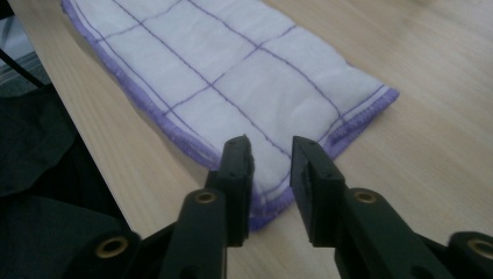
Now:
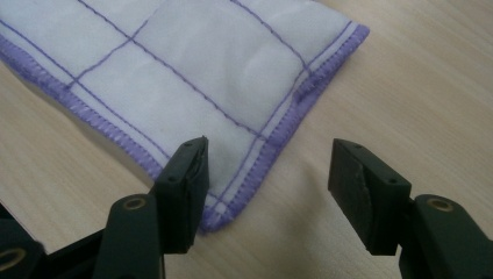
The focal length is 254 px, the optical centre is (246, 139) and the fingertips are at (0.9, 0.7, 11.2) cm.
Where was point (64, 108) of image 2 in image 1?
[158, 128]
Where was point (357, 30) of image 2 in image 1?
[388, 92]
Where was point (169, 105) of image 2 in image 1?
[231, 132]
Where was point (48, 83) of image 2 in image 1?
[153, 111]
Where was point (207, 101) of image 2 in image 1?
[260, 133]
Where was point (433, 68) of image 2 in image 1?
[463, 129]
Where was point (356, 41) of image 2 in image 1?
[386, 100]
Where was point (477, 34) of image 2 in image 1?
out of view
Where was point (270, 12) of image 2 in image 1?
[316, 73]
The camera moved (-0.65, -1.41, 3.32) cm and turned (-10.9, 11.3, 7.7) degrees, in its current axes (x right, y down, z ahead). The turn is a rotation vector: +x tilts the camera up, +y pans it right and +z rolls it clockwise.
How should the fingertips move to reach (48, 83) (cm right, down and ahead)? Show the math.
In image 1: (153, 111)
Lens distortion: small, but the parallax is too slight for a reliable depth
Depth ≈ 12.3 cm
Right of the camera = (x - centre x) * depth / focal length = (48 - 246) * 12.3 / 254 = -9.6 cm
Down from the camera = (y - centre y) * depth / focal length = (83 - 139) * 12.3 / 254 = -2.7 cm
From the fingertips = (right, down, depth) - fingertips = (-9.6, -2.7, 12.3) - (0.9, 0.7, 11.2) = (-10.5, -3.4, 1.1) cm
Between the fingers? no
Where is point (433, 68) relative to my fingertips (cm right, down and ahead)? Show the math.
In image 1: (463, 129)
Lens distortion: small
Without the rotation = (463, 129) rotated by (10.9, -11.3, -7.7) degrees = (388, 61)
Parallax in x = 388 - 433 = -45 px
Pixels from centre = 388 - 246 = 142 px
Depth = (focal length * move right - pixels from centre * move ahead) / parallax = (254 * (-0.65) - 142 * 3.32) / (-45) = (-165.1 - 471.44) / (-45) = -636.54 / (-45) = 14.1 cm
Right of the camera = (x - centre x) * depth / focal length = (433 - 246) * 14.1 / 254 = 10.4 cm
Down from the camera = (y - centre y) * depth / focal length = (68 - 139) * 14.1 / 254 = -3.9 cm
From the fingertips = (right, down, depth) - fingertips = (10.4, -3.9, 14.1) - (0.9, 0.7, 11.2) = (9.5, -4.6, 2.9) cm
Between the fingers? no
